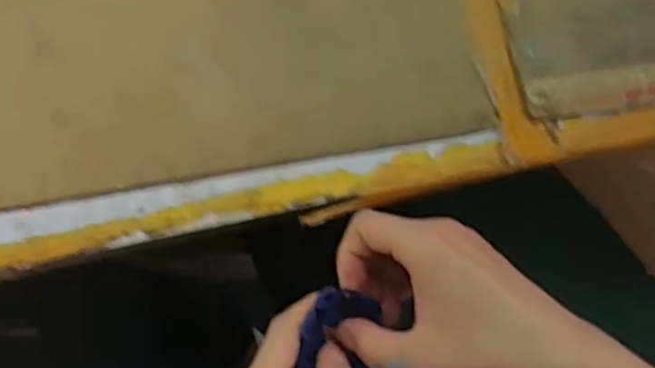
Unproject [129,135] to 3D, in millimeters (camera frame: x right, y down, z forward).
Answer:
(-143, -35, 482)

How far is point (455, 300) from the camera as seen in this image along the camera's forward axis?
0.33m

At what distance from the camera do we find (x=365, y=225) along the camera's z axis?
1.188ft

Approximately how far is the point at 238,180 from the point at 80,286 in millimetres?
266

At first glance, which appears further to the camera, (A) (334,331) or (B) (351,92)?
(B) (351,92)

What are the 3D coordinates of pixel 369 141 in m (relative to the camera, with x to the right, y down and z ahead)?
(0.029, -0.031, 0.488)

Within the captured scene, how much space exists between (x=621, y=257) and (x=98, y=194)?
110.8 cm

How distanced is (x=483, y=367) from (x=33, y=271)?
0.31m

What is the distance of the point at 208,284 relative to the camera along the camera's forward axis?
2.241ft

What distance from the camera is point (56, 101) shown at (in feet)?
1.60

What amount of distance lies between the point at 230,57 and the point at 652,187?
881 millimetres

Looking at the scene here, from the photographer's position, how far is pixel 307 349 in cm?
35.6

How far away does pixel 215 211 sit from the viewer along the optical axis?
0.47m

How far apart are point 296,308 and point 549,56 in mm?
276

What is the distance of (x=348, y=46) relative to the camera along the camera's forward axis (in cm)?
49.4

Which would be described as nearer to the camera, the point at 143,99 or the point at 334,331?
the point at 334,331

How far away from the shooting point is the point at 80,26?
49.4cm

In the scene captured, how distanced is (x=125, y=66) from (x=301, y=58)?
0.13 meters

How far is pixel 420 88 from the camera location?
0.49m

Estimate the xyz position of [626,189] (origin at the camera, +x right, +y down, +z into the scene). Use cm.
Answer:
(52.6, 0.7, 122.4)

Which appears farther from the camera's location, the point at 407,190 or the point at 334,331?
the point at 407,190
